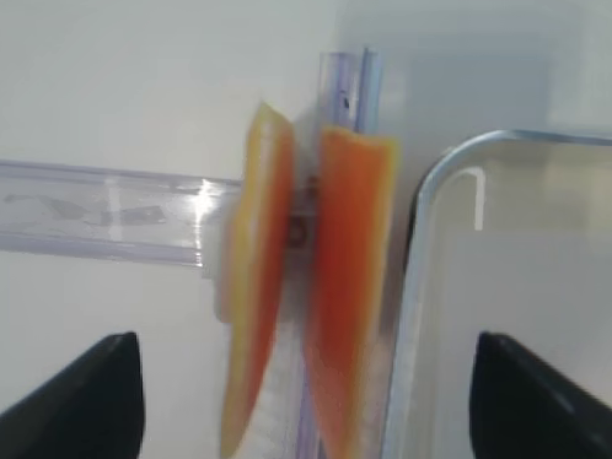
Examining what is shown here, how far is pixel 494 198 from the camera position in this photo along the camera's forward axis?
9.09 inches

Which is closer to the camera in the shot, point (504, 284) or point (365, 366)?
point (365, 366)

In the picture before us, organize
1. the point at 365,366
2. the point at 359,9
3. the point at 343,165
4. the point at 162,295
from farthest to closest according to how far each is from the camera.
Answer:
the point at 162,295 > the point at 359,9 > the point at 343,165 > the point at 365,366

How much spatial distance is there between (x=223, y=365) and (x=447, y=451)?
0.099 meters

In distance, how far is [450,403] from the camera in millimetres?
247

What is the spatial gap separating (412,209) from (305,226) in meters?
0.042

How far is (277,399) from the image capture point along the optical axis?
249 millimetres

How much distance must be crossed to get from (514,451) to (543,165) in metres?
0.153

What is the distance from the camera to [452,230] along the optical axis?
0.768ft

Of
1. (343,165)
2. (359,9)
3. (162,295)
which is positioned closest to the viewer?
(343,165)

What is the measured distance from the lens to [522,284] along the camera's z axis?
0.237 meters

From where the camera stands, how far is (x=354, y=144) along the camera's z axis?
0.161 metres

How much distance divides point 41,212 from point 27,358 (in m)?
0.062

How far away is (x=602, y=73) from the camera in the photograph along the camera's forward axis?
218mm

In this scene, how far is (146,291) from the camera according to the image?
242 millimetres

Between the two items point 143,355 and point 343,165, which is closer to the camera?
point 343,165

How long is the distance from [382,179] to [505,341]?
1.86 inches

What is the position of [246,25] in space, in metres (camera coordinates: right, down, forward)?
(-0.022, -0.075, 0.221)

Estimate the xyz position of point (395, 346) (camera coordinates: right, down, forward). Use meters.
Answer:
(0.035, 0.047, 0.241)

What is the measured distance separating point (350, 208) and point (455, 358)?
11.0 centimetres

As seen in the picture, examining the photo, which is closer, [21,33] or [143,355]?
[21,33]

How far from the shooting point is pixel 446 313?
240mm

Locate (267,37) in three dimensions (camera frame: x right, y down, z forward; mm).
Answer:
(-14, -71, 221)
